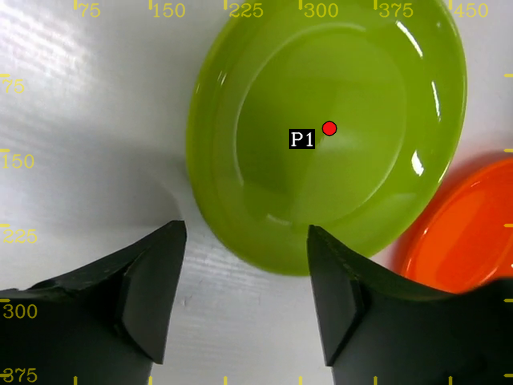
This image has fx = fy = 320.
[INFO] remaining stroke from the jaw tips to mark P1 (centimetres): 5
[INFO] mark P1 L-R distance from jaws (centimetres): 4 right
